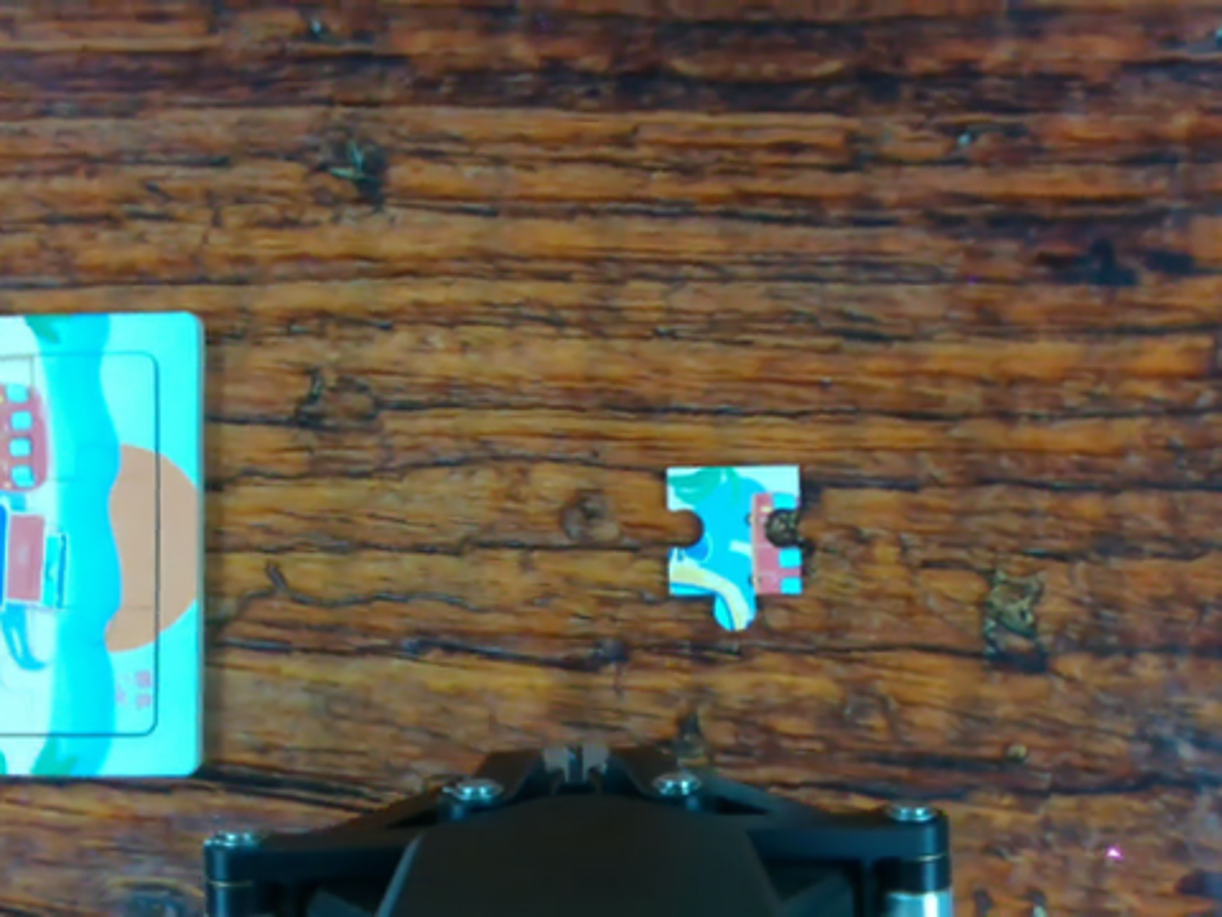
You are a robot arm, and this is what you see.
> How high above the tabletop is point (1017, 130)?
0.000 meters
